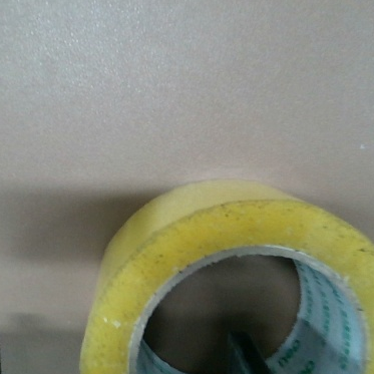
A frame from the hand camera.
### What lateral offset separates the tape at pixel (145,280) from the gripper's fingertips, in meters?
Probably 0.012 m to the right.

